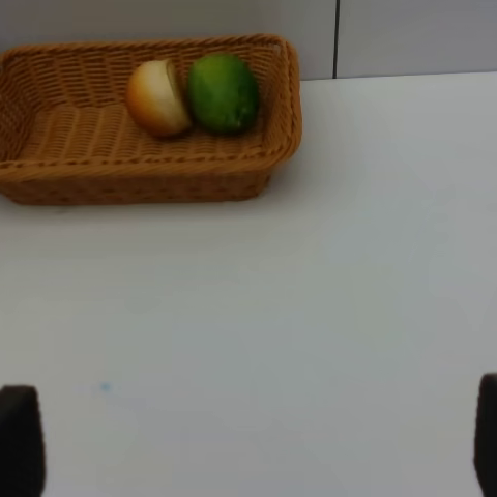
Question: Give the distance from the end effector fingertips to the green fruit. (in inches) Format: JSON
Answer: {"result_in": 17.2}

